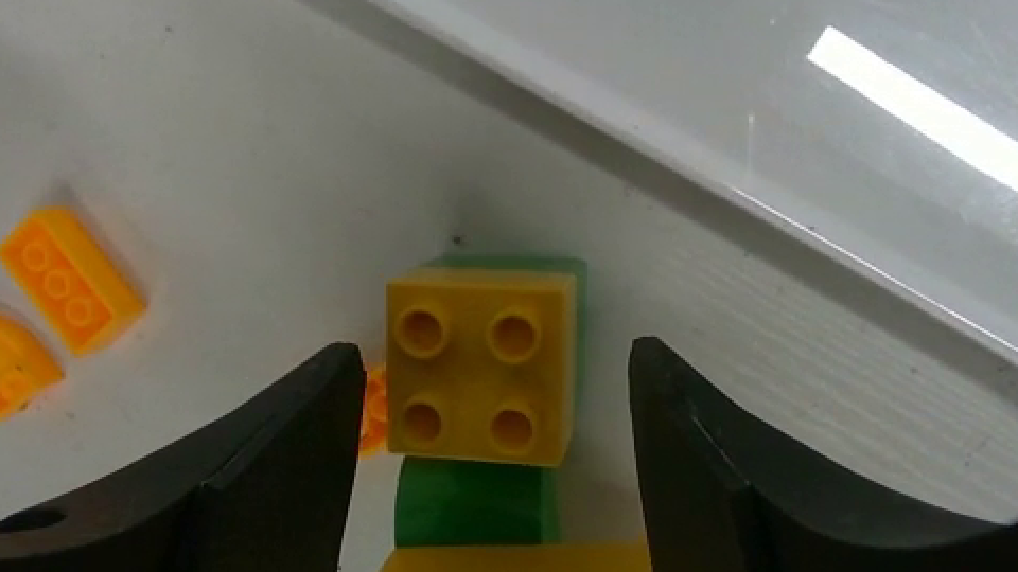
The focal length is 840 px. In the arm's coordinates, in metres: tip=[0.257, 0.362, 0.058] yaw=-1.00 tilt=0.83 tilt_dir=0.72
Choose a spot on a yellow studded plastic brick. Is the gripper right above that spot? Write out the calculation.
Yellow studded plastic brick: at (480, 337)
Spot straight below the gripper: (494, 357)
Error right in the image ≈ 0.000 m
Error up in the image ≈ 0.005 m
Image right, in the arm's axes = (cos(yaw), sin(yaw)) = (cos(-1.00), sin(-1.00)) = (0.540, -0.841)
Image up, in the arm's axes = (-sin(yaw), cos(yaw)) = (0.841, 0.540)
Move = error right × image right + error up × image up = 0.000 × (0.540, -0.841) + 0.005 × (0.841, 0.540) = (0.004, 0.003) m
Target = tip + move = (0.257, 0.362) + (0.004, 0.003) = (0.261, 0.365) m
Distance to move = √(0.004² + 0.003²) = 0.005 m
Lined up (within 0.02 m)? 0.005 < 0.02, so yes
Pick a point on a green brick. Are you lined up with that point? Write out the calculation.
Green brick: at (457, 503)
Spot straight below the gripper: (494, 357)
Error right in the image ≈ -0.012 m
Error up in the image ≈ -0.033 m
Image right, in the arm's axes = (cos(yaw), sin(yaw)) = (cos(-1.00), sin(-1.00)) = (0.540, -0.841)
Image up, in the arm's axes = (-sin(yaw), cos(yaw)) = (0.841, 0.540)
Move = error right × image right + error up × image up = -0.012 × (0.540, -0.841) + (-0.033) × (0.841, 0.540) = (-0.034, -0.008) m
Target = tip + move = (0.257, 0.362) + (-0.034, -0.008) = (0.223, 0.354) m
Distance to move = √((-0.034)² + (-0.008)²) = 0.035 m
Lined up (within 0.02 m)? 0.035 ≥ 0.02, so no
